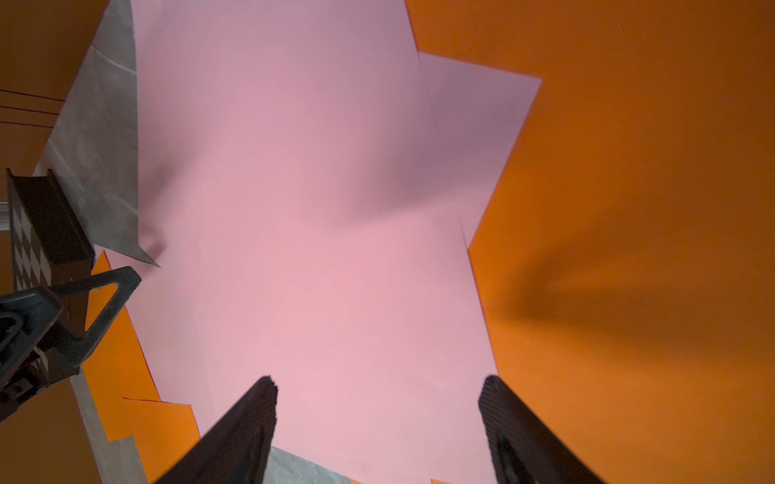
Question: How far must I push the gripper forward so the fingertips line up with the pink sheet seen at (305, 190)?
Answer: roughly 9.3 cm

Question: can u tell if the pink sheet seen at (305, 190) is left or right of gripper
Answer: left

